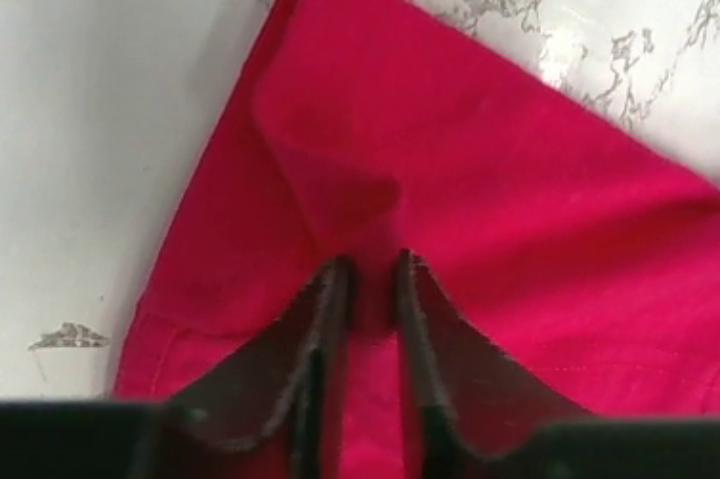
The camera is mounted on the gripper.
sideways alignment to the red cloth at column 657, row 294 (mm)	right 74
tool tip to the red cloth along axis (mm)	19
